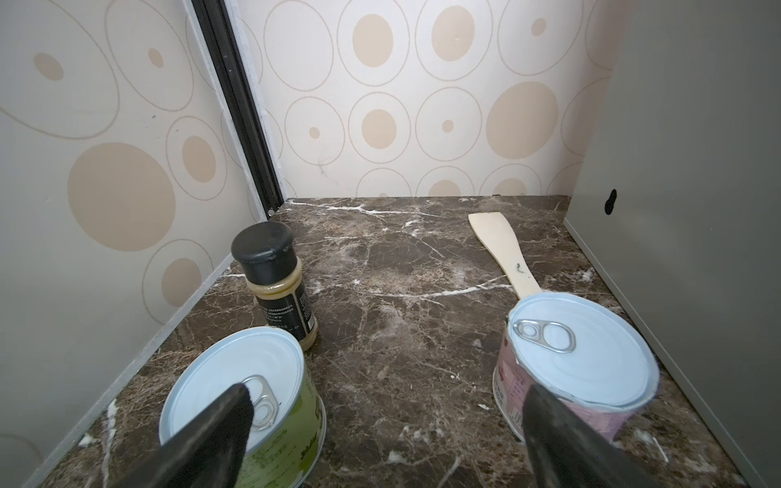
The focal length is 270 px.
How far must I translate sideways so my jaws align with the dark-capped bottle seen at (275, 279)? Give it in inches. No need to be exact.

left: 3 inches

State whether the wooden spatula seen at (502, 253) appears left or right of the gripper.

right

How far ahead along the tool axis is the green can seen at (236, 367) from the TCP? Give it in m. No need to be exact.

~0.06 meters

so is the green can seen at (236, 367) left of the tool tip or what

yes

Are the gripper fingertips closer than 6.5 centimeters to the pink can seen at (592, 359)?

no

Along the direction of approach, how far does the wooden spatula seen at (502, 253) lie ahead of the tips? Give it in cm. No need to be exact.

~22 centimeters

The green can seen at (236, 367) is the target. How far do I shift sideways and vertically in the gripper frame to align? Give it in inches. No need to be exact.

left: 4 inches, then down: 2 inches

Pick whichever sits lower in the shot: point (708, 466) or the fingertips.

point (708, 466)

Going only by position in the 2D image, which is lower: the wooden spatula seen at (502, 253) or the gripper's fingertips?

the gripper's fingertips

